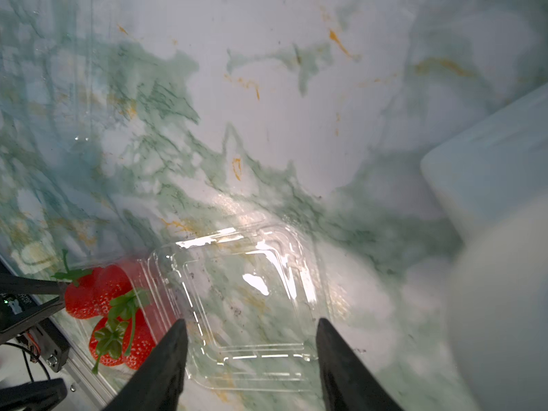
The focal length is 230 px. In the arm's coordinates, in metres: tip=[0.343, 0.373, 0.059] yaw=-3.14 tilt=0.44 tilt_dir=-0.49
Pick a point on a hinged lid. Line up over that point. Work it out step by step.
Hinged lid: pixel (245, 302)
Going straight down, the gripper lands at: (275, 274)
Offset right in the image: about -0.019 m
Offset up in the image: about -0.024 m
Image right, in the arm's axes = (cos(yaw), sin(yaw)) = (cos(-3.14), sin(-3.14)) = (-1.000, -0.002)
Image up, in the arm's axes = (-sin(yaw), cos(yaw)) = (0.002, -1.000)
Move = offset right * image right + offset up * image up = -0.019 * (-1.000, -0.002) + (-0.024) * (0.002, -1.000) = (0.019, 0.024) m
Target = tip + move = (0.343, 0.373) + (0.019, 0.024) = (0.362, 0.397) m
Length of the move = sqrt(0.019^2 + 0.024^2) = 0.031 m
Already lined up (within 0.02 m)? 0.031 >= 0.02, so no
